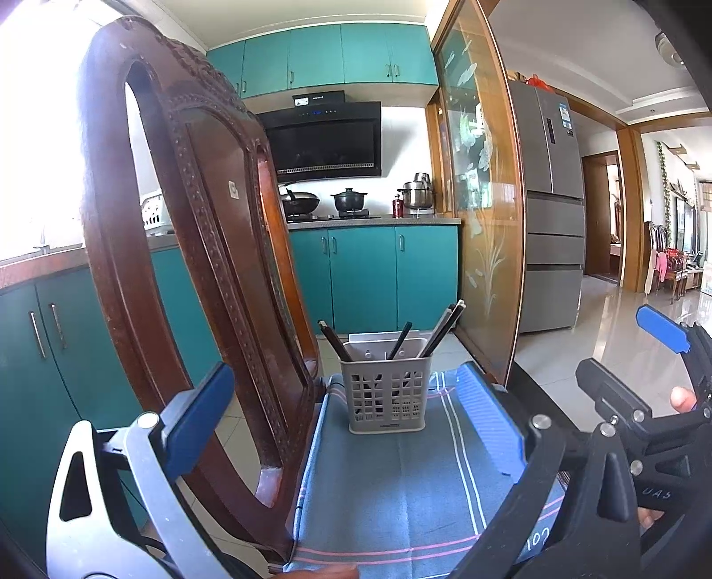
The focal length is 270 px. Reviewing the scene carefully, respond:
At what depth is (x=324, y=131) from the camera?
178.9 centimetres

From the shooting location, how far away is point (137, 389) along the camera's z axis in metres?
0.123

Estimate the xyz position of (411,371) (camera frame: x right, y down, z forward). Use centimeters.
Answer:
(10.2, 12.5, 38.9)

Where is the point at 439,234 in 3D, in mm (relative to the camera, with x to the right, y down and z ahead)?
(617, -345, 1671)

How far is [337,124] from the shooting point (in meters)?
1.743

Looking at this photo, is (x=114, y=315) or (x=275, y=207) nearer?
(x=114, y=315)

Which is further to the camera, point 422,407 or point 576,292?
point 576,292

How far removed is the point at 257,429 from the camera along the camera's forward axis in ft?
0.844

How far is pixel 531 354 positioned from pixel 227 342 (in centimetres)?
178.4

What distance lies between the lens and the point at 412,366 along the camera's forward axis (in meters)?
0.387

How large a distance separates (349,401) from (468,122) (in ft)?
5.390

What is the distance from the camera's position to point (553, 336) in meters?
1.579

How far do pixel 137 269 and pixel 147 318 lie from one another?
31mm

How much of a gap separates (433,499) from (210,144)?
1.703ft

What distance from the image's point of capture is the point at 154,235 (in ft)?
2.255

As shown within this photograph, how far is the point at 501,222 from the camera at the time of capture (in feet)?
3.692

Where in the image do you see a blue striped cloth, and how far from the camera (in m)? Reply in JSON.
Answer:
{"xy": [400, 490], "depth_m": 0.297}

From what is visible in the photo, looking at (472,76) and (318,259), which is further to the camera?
(318,259)
